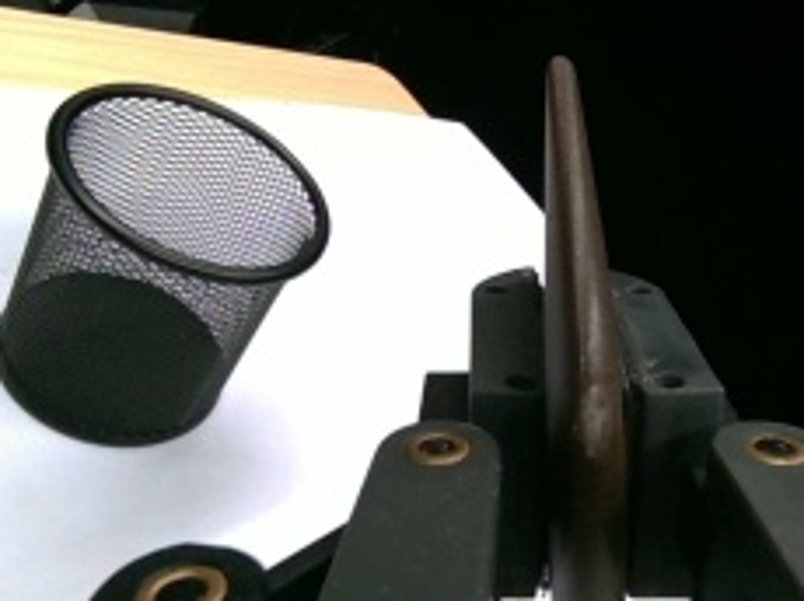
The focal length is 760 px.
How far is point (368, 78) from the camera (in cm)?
63.9
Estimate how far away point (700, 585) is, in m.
0.082
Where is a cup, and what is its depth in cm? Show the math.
Pixel: (183, 221)
Endpoints: (118, 444), (209, 103)
Apparent size = sqrt((209 - 118)**2 + (444 - 103)**2) = 353 px
Actual size ~ 12.7 cm
Depth = focal length * actual size / apparent size = 760 * 12.7 / 353 = 27.3 cm
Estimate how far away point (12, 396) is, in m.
0.265
